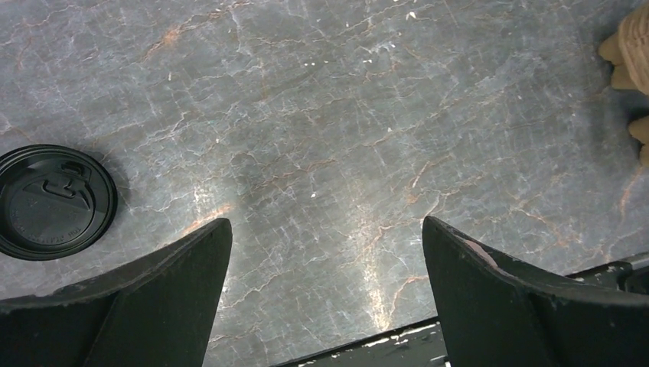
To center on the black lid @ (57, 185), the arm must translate left.
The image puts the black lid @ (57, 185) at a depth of 27.2 centimeters.
